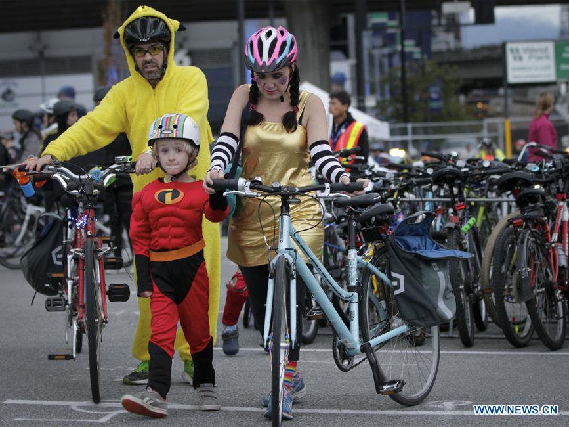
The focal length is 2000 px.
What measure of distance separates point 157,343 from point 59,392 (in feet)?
6.62

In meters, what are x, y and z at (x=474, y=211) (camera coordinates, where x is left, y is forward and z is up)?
(-1.61, 16.98, 0.01)

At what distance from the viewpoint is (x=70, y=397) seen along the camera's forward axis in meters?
12.2

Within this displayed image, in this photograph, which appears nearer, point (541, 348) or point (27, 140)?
point (541, 348)

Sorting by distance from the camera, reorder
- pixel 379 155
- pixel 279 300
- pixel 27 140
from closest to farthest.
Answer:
pixel 279 300 < pixel 27 140 < pixel 379 155

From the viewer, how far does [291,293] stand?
9904mm

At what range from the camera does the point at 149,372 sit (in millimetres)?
10743

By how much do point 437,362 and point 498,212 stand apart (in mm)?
7508

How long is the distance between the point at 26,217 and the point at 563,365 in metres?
15.9

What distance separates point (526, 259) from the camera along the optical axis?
565 inches

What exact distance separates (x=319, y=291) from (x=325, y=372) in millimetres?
3133

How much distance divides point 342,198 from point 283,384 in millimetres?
1012

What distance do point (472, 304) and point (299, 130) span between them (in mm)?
5006

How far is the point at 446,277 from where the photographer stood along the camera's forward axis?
11.2 m

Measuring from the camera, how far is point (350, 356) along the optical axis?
10.7m

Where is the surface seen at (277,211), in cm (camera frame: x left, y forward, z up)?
(4, 1080, 1)

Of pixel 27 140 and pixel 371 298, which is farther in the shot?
pixel 27 140

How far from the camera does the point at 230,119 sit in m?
10.9

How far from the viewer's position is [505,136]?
208 feet

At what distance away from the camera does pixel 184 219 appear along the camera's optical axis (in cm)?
1089

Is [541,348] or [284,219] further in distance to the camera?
[541,348]

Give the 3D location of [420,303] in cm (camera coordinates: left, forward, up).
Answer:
(-74, 1099, -49)

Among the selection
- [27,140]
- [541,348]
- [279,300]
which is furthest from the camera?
[27,140]
